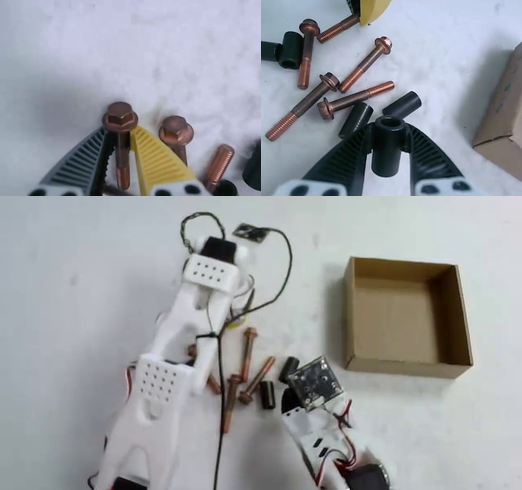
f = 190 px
* **the surface at <407, 97> depth beyond the black sleeve at <388, 155>:** 5.7 cm
* **depth of the surface at <306, 29>:** 19.6 cm
* **closer to viewer the surface at <325, 123> vs the cardboard box at <506, 124>:** the cardboard box at <506, 124>
* **the surface at <287, 119> camera depth:** 16.4 cm
* **spatial distance the cardboard box at <506, 124> to the black sleeve at <388, 155>:** 9.6 cm
* **more distant of the surface at <449, 71> / the surface at <346, 89>:** the surface at <449, 71>
